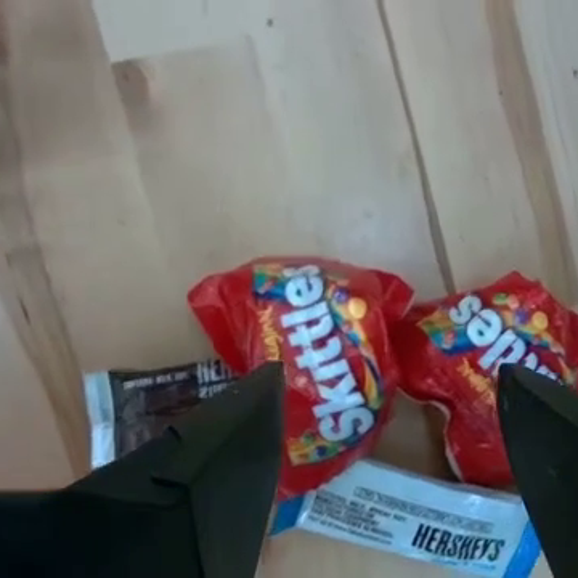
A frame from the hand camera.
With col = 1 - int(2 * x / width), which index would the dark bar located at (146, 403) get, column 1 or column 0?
column 1
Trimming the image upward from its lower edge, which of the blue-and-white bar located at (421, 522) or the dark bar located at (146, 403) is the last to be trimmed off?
the dark bar
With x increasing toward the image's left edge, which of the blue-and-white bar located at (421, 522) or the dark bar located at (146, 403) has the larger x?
the dark bar
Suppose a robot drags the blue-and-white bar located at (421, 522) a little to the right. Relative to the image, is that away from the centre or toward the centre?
away from the centre
